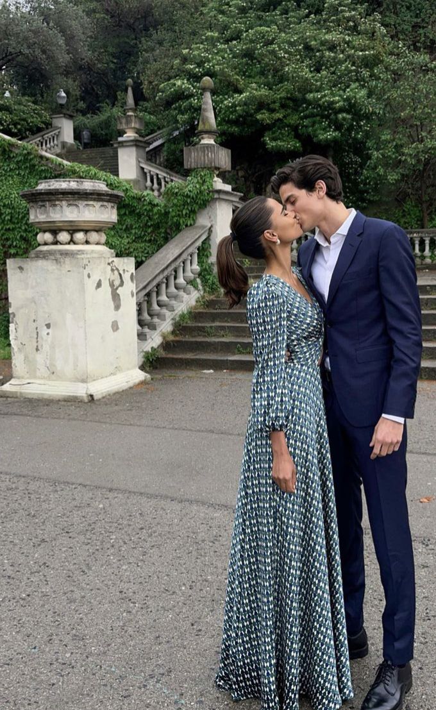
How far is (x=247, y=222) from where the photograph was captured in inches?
93.9

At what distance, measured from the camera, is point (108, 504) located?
172 inches

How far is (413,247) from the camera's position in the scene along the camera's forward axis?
13945 millimetres

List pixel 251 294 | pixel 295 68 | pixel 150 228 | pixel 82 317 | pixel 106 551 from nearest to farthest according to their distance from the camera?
pixel 251 294 → pixel 106 551 → pixel 82 317 → pixel 150 228 → pixel 295 68

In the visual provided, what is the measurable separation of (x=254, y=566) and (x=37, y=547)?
1.73 meters

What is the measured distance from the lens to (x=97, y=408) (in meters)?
6.82

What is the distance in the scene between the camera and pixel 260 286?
91.4 inches

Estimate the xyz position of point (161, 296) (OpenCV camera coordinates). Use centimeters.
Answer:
(-74, -77, 920)

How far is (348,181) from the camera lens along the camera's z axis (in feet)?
60.2

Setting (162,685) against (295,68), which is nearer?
(162,685)

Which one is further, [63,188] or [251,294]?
[63,188]

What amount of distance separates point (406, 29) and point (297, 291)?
20.4m

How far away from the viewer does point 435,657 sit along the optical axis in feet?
8.84

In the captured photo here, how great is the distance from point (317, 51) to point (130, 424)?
14.6 metres

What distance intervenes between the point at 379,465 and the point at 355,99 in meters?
15.1

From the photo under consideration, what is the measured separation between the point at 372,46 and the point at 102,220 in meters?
12.6

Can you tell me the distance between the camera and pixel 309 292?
254 centimetres

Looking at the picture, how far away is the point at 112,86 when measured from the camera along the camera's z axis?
32281 millimetres

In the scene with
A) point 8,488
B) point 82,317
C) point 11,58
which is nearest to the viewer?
point 8,488

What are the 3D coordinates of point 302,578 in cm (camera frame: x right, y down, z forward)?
(29, 78, 241)

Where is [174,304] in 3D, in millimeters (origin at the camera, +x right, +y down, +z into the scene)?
(-579, -669, 9320)

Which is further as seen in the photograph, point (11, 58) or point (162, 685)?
point (11, 58)

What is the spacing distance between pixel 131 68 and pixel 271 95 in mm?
16230
